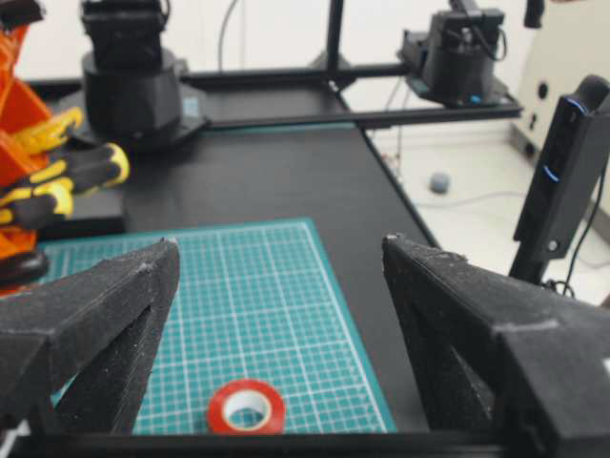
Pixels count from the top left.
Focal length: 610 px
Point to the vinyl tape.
(246, 407)
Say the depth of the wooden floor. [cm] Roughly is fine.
Wooden floor not found
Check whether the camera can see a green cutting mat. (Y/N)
Y
